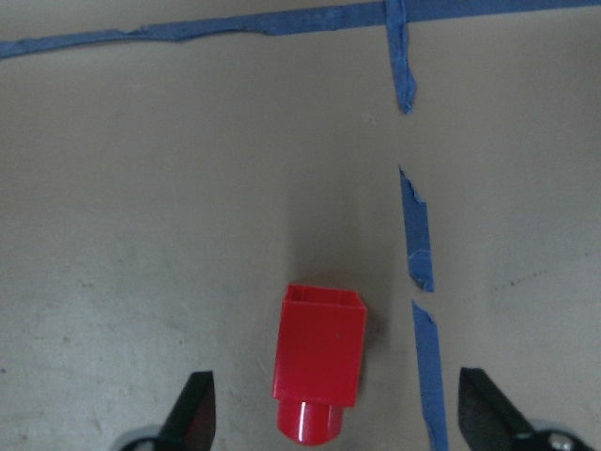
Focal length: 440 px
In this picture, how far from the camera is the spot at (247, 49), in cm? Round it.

19 cm.

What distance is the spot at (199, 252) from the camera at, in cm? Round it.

19 cm.

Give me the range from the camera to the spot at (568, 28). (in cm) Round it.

19 cm.

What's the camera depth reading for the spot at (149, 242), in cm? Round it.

19 cm.

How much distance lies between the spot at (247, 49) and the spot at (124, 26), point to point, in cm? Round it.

5 cm.

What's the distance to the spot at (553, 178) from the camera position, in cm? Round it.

19 cm.

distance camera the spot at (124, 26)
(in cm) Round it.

19 cm.

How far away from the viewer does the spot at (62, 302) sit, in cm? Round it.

19 cm.

